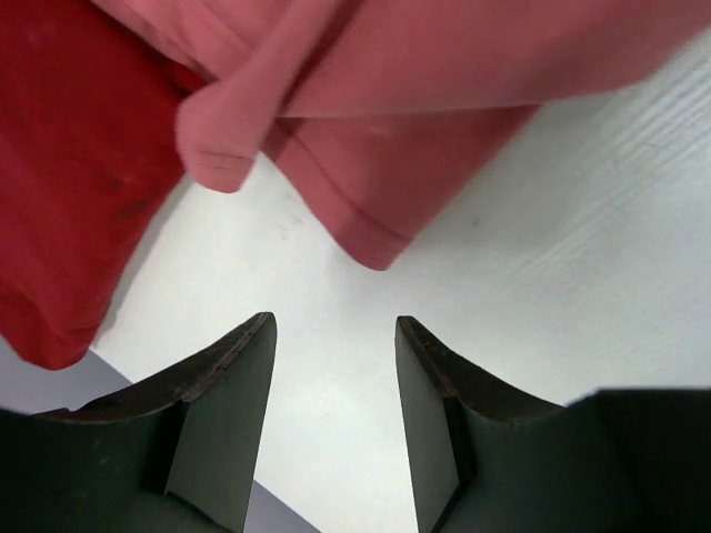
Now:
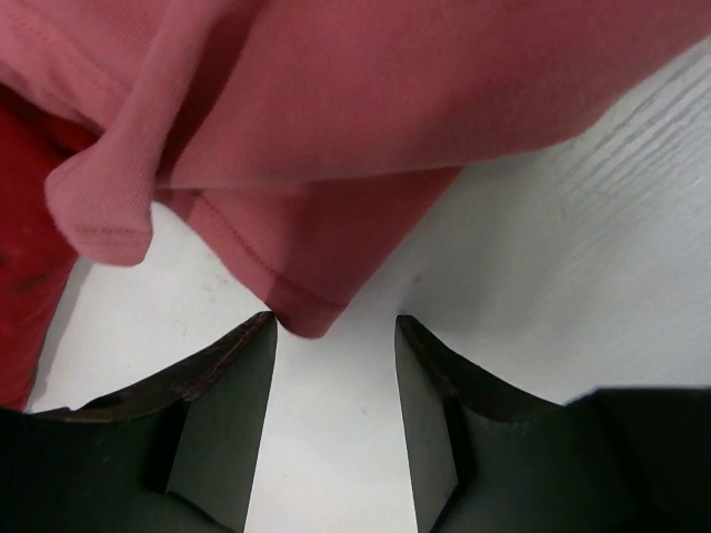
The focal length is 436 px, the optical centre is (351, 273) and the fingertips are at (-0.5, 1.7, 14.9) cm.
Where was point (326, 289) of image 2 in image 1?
[397, 223]
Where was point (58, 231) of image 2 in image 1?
[177, 154]
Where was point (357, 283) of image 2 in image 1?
[425, 219]
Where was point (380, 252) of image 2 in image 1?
[449, 194]
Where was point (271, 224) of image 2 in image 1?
[356, 162]
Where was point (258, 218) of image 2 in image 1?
[344, 159]
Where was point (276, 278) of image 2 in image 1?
[354, 210]
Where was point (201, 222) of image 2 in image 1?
[290, 161]
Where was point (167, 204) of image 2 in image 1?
[262, 144]
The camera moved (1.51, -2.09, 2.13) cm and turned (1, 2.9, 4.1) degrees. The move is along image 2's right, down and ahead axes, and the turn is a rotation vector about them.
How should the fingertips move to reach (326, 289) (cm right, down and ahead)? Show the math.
In image 1: (397, 223)
Lens distortion: small
Without the rotation = (397, 223) rotated by (-1, -2.9, -4.1) degrees = (371, 229)
Disparity in y = 229 - 289 = -60 px
Pixels from centre = 229 - 273 = -44 px
Depth = (focal length * move down - pixels from centre * move ahead) / disparity = (436 * (-2.09) - (-44) * 2.13) / (-60) = (-911.24 - (-93.72)) / (-60) = -817.52 / (-60) = 13.6 cm
Right of the camera = (x - centre x) * depth / focal length = (326 - 351) * 13.6 / 436 = -0.8 cm
Down from the camera = (y - centre y) * depth / focal length = (289 - 273) * 13.6 / 436 = 0.5 cm
From the fingertips = (right, down, depth) - fingertips = (-0.8, 0.5, 13.6) - (-0.5, 1.7, 14.9) = (-0.3, -1.2, -1.3) cm
Is that point where the fingertips would close? no
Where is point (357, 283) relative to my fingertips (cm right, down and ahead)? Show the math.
In image 1: (425, 219)
Lens distortion: small
Without the rotation = (425, 219) rotated by (-1, -2.9, -4.1) degrees = (399, 223)
Disparity in y = 223 - 283 = -60 px
Pixels from centre = 223 - 273 = -50 px
Depth = (focal length * move down - pixels from centre * move ahead) / disparity = (436 * (-2.09) - (-50) * 2.13) / (-60) = (-911.24 - (-106.5)) / (-60) = -804.74 / (-60) = 13.4 cm
Right of the camera = (x - centre x) * depth / focal length = (357 - 351) * 13.4 / 436 = 0.2 cm
Down from the camera = (y - centre y) * depth / focal length = (283 - 273) * 13.4 / 436 = 0.3 cm
From the fingertips = (right, down, depth) - fingertips = (0.2, 0.3, 13.4) - (-0.5, 1.7, 14.9) = (0.7, -1.4, -1.5) cm
Is that point where the fingertips would close? no
